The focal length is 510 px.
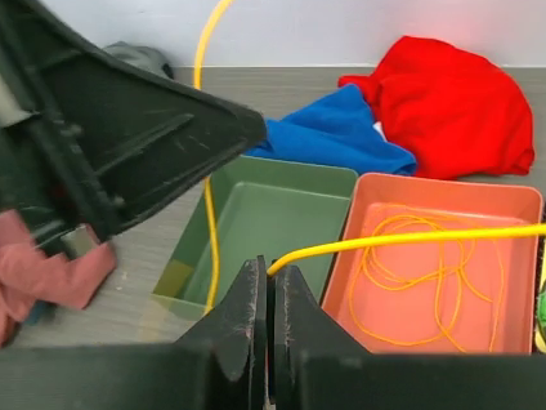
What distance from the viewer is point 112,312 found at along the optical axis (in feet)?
2.03

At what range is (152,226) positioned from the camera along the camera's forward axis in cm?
67.4

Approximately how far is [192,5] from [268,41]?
117 mm

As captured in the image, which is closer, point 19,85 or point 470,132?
point 19,85

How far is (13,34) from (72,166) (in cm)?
4.3

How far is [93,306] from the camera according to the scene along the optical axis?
634 millimetres

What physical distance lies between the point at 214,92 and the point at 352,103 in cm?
25.7

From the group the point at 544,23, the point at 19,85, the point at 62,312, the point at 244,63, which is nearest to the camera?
the point at 19,85

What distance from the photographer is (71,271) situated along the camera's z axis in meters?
0.62

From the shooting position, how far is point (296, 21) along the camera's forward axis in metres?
0.69

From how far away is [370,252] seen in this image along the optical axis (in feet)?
1.83

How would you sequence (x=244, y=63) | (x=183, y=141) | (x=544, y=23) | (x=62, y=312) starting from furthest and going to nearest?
(x=244, y=63) > (x=62, y=312) > (x=544, y=23) > (x=183, y=141)

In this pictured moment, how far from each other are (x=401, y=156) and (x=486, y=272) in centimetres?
15.0

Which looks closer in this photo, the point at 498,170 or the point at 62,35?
the point at 62,35

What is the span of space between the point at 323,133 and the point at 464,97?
16.5 cm

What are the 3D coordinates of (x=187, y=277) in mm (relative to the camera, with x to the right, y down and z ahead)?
(-102, 87, 605)

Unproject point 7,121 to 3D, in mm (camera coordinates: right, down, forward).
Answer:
(-78, -24, 149)

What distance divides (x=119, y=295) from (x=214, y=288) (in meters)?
0.13

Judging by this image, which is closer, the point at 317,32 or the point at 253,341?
the point at 253,341

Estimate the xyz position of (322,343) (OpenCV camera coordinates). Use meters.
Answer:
(0.009, 0.024, 0.086)

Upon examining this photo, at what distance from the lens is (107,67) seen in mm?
180

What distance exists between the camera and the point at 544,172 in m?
0.55

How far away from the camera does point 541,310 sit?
45.8 centimetres
